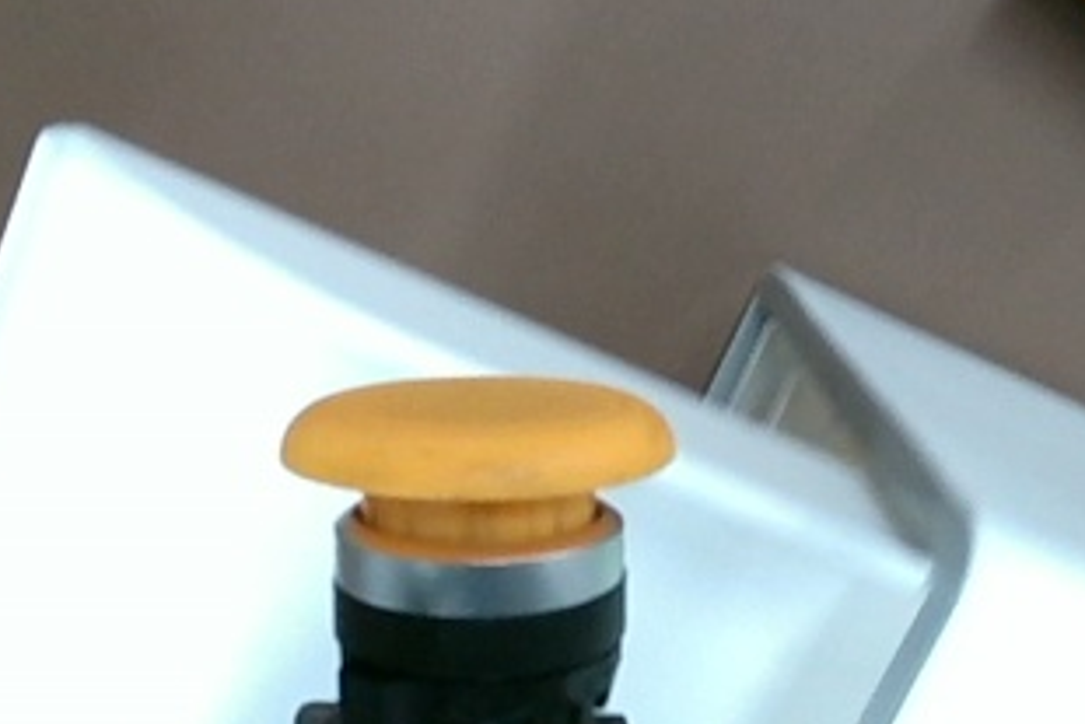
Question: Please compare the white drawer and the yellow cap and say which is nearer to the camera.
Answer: Should be the yellow cap.

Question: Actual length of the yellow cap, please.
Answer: 36 mm end to end.

